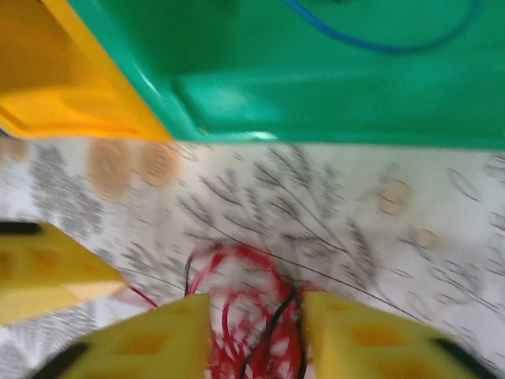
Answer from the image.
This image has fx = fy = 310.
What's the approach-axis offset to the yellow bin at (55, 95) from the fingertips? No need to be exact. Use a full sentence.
Along where the gripper points, the separation between its tips and the yellow bin at (55, 95) is 7 cm.
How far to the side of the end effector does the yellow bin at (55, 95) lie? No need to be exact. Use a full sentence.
Compared with the fingertips, the yellow bin at (55, 95) sits off to the side by 9 cm to the left.
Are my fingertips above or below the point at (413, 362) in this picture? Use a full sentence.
The fingertips appear above the point at (413, 362) in the picture.
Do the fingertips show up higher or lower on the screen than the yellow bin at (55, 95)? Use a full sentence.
In the picture, the fingertips appear lower than the yellow bin at (55, 95).
